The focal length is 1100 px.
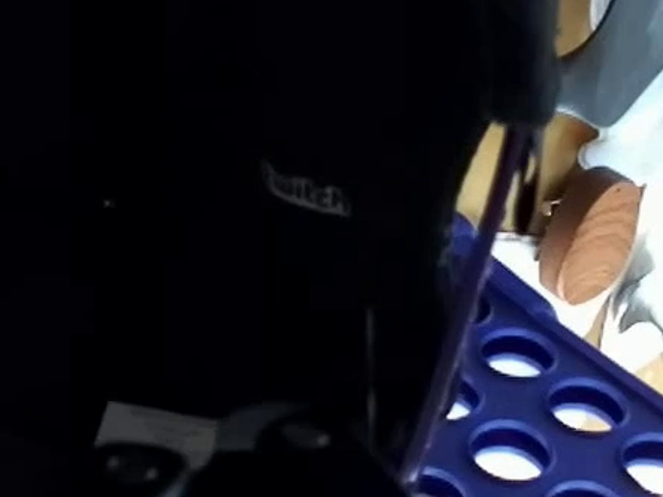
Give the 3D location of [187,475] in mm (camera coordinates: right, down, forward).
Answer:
(-15, 24, 117)

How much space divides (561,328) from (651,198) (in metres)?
0.194

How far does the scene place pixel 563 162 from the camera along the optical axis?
496 millimetres

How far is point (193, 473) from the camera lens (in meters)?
0.121

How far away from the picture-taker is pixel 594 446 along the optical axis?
0.334 metres

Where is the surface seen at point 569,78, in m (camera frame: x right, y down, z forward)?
(0.094, -0.067, 0.428)

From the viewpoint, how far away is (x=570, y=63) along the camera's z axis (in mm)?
429

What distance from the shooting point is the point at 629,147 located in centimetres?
50.4

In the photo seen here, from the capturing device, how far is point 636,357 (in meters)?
0.627

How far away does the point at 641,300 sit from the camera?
0.591 meters

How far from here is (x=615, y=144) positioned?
1.634 feet

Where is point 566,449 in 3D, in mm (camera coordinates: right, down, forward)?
(72, 61, 333)

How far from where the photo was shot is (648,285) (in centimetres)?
59.3
